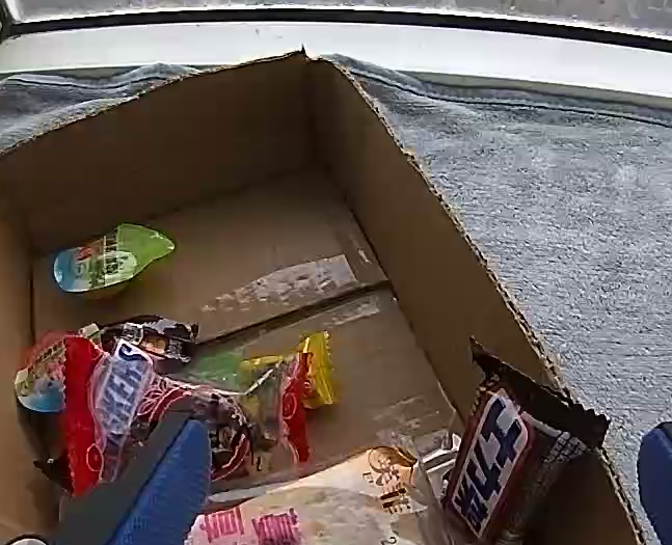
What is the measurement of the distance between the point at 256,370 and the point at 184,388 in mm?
40

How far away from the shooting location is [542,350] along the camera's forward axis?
0.550 ft

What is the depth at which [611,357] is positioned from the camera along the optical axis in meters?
0.23

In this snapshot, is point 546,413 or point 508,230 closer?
point 546,413

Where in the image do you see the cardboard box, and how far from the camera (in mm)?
[415, 213], 222 mm

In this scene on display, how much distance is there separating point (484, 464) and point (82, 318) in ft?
0.59

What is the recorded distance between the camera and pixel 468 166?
11.96 inches

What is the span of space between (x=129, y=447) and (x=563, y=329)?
6.60 inches

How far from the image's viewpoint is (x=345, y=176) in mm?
279

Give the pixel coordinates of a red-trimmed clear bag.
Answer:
(198, 404)

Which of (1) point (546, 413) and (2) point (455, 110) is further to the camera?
(2) point (455, 110)

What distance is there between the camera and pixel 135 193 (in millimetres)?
282

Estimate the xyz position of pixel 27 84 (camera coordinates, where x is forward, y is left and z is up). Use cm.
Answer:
(36.8, 20.3, 11.8)

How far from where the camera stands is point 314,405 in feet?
0.73

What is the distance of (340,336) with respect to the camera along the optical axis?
0.25 meters

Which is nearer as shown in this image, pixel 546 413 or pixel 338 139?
pixel 546 413

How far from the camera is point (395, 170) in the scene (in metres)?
0.23

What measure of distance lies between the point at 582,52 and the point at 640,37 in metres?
0.04

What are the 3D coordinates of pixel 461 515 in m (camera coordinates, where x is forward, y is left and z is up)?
(0.181, -0.036, -0.074)
